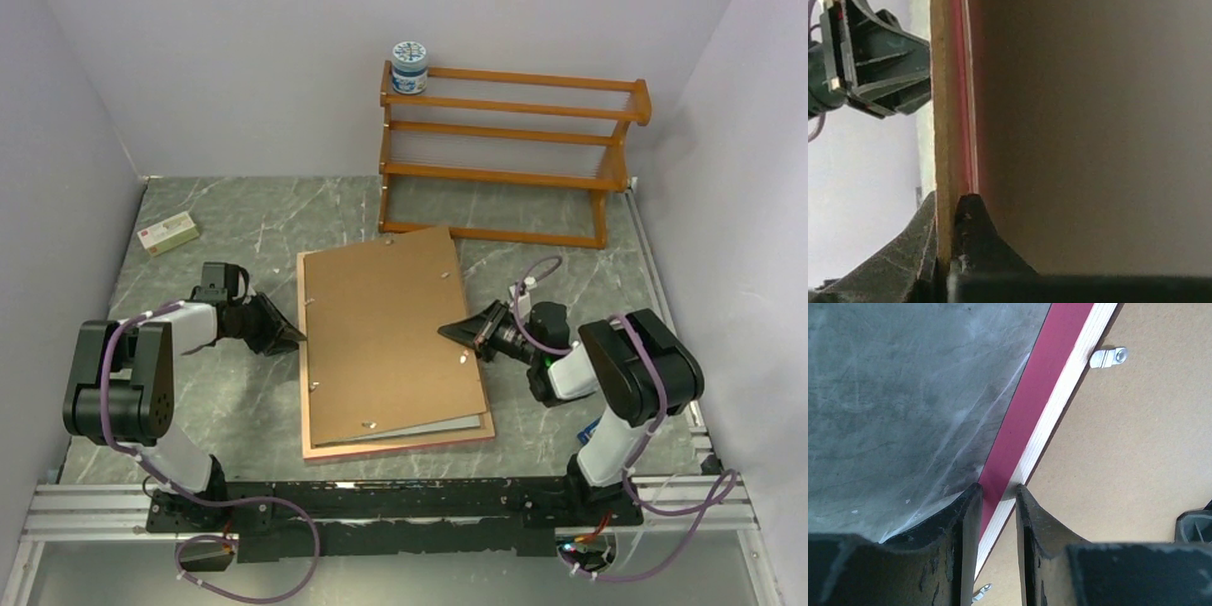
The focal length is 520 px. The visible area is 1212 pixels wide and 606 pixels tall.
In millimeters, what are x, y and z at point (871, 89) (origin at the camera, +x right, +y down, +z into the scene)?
(-112, -50, 406)

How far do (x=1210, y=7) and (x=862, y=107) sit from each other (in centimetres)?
32.7

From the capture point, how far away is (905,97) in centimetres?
42.9

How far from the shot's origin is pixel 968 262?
3.55 inches

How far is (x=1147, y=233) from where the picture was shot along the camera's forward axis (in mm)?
192

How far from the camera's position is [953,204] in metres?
0.12

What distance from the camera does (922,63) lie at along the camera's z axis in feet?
1.35

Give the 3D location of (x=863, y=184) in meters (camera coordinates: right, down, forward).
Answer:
(-0.240, 0.055, 0.825)

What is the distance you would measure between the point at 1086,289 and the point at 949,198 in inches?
3.05

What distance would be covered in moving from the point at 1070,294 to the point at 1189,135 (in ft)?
0.47

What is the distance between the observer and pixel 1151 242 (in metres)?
0.19

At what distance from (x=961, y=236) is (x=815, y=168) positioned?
0.75 m

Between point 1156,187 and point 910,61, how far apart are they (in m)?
0.28

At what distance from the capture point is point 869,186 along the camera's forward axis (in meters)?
0.83

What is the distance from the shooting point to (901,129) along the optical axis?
2.680 feet

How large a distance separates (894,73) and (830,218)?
48.9 cm

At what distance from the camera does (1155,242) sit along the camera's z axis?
188 mm

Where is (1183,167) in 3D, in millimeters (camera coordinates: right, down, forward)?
(56, 5, 170)
